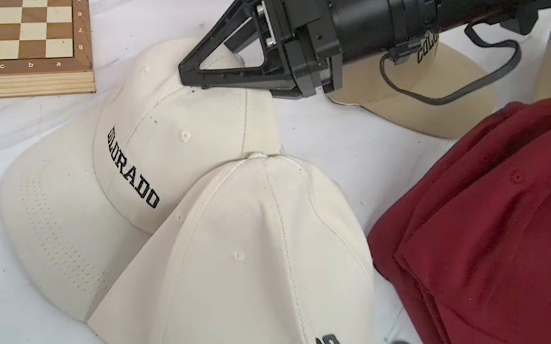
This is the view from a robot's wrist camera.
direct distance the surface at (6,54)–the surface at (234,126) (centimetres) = 24
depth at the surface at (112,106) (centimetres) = 30
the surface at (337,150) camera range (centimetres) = 42
